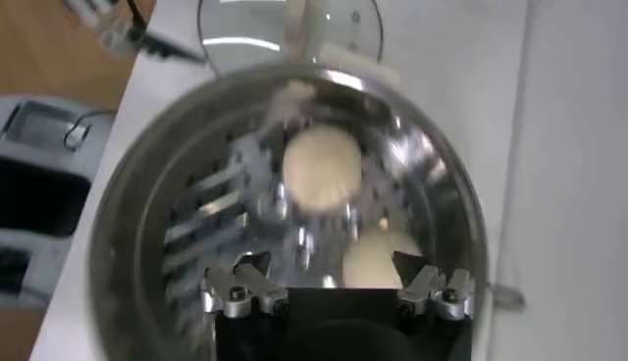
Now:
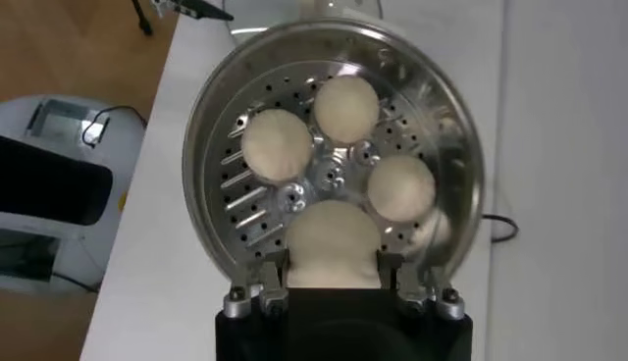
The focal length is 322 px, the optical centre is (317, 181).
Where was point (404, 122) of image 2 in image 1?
[393, 179]
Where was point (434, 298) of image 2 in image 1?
on the gripper
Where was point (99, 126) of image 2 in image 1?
[82, 130]
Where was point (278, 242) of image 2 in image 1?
hidden
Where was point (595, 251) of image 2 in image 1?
[615, 323]
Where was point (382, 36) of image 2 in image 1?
[369, 85]
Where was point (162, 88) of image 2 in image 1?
[123, 113]
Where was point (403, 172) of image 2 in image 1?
[386, 261]
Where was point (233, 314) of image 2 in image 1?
on the gripper
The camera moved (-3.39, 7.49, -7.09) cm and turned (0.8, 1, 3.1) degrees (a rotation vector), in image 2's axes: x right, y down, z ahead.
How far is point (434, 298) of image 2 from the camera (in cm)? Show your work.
Same point in image 1: it moves with the camera, so can't triangulate
Depth by eye: about 15.0 cm
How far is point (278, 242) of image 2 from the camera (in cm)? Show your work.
Same point in image 1: hidden, so can't triangulate
Depth by eye: about 35.4 cm
